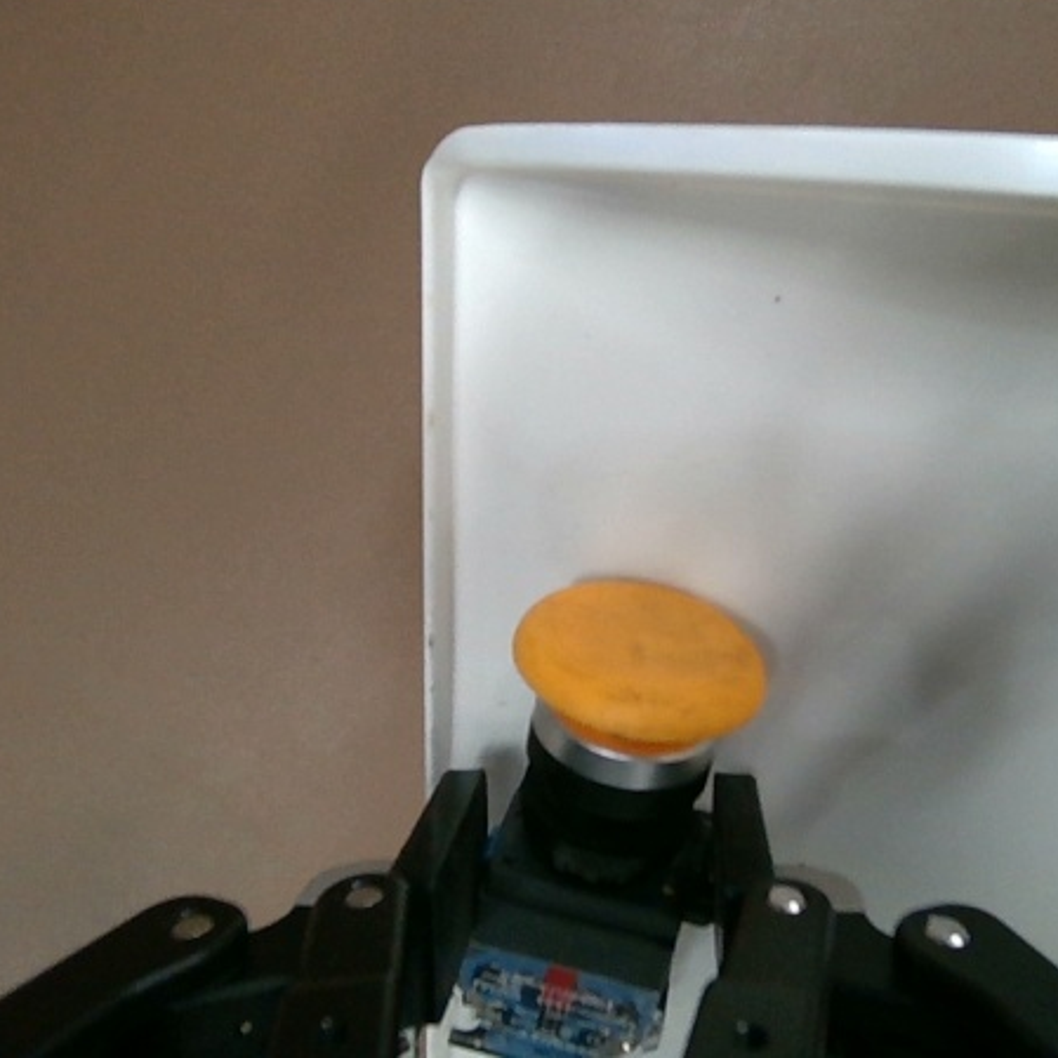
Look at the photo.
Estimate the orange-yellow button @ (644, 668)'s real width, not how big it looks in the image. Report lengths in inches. In reality, the orange-yellow button @ (644, 668) is 1.3 in wide.
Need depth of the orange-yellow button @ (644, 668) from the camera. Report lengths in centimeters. In camera coordinates, the orange-yellow button @ (644, 668) has a depth of 12.4 cm.
